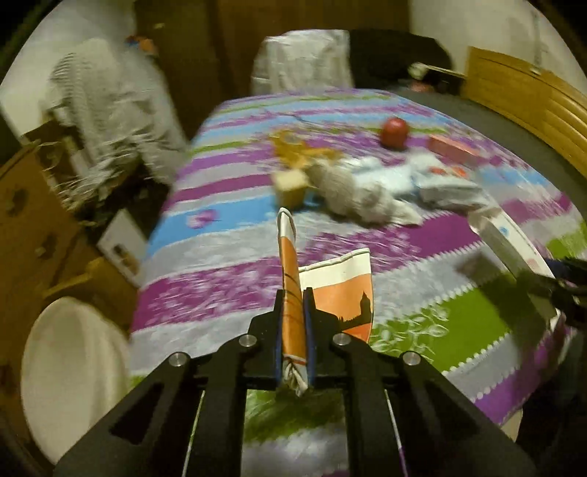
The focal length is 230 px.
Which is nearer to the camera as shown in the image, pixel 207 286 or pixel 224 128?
pixel 207 286

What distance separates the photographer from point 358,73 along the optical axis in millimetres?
1325

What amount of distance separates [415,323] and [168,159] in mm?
1428

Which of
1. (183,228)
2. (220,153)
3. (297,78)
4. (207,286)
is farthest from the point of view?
(297,78)

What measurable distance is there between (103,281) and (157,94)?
1753mm

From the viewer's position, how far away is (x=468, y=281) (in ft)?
0.584

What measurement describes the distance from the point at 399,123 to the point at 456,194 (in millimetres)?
245

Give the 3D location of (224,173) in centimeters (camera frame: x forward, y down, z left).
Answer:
(38.3, -12.7, 12.9)

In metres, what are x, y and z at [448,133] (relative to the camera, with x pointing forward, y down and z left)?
(0.524, -0.344, -0.478)

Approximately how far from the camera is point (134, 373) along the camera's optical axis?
0.144 metres

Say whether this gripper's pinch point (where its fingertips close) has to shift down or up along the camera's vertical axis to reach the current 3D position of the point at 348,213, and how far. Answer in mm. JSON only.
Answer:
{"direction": "up", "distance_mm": 70}

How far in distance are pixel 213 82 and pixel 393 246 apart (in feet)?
8.350

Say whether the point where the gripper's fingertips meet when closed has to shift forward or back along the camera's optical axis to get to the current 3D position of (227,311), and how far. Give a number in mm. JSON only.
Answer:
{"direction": "forward", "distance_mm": 56}

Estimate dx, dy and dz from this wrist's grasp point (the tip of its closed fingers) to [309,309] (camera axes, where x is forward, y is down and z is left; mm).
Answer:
(-35, -6, -6)

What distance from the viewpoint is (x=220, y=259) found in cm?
23.5

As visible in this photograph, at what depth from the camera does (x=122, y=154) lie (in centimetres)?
86.2

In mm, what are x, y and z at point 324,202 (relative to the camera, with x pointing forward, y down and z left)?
(288, -53, -37)

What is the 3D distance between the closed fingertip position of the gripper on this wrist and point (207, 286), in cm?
11.8

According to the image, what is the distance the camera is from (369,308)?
0.111 m

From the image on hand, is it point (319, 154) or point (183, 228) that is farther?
point (319, 154)

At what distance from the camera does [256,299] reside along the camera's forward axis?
0.195 metres

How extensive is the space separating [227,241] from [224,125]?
22.33 inches

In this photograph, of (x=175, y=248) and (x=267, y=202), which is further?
(x=267, y=202)

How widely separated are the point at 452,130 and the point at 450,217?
54.8 centimetres

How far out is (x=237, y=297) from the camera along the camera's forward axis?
0.648 feet

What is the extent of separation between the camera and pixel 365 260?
13.0cm

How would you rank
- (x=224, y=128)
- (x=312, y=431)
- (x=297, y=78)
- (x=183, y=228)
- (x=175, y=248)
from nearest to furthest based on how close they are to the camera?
(x=312, y=431) < (x=175, y=248) < (x=183, y=228) < (x=224, y=128) < (x=297, y=78)
